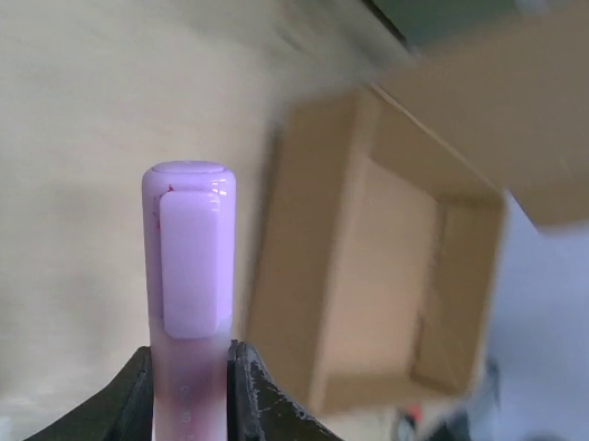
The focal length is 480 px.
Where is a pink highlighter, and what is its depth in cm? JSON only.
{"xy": [187, 187], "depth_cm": 11.5}
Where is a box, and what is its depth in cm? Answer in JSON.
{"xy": [542, 111], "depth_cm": 28.9}
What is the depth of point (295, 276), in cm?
27.4
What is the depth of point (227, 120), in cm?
29.1
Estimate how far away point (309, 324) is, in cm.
26.3
